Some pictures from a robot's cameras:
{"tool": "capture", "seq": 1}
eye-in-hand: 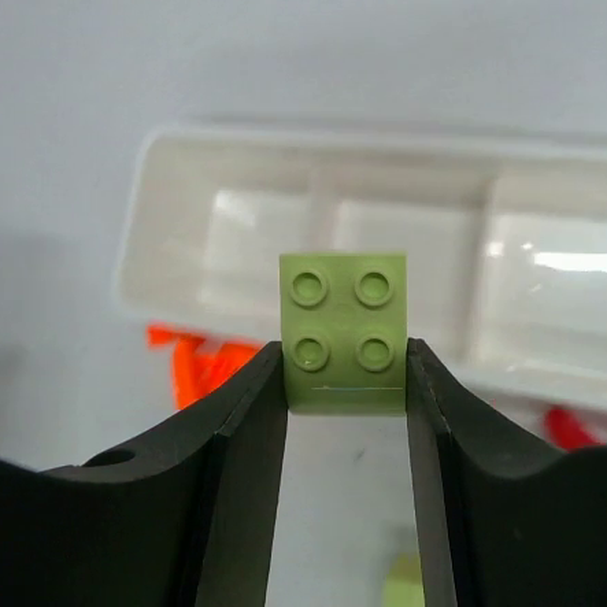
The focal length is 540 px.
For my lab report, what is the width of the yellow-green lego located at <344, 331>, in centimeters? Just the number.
3.1
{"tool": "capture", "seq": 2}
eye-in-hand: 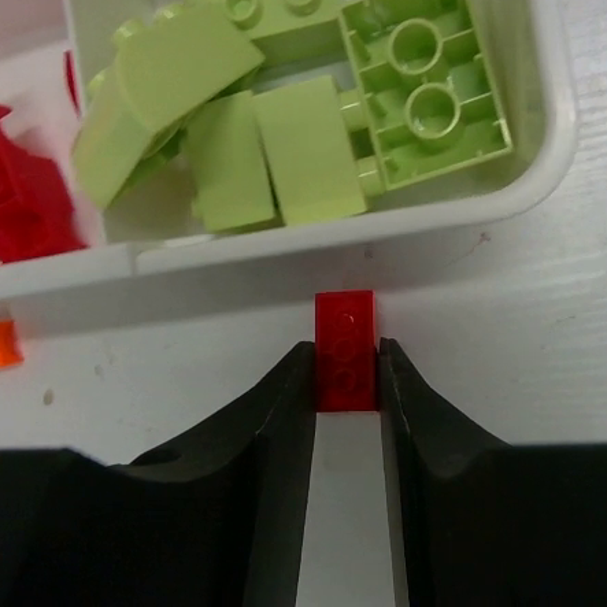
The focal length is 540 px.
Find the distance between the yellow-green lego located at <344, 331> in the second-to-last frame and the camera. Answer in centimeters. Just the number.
13.5
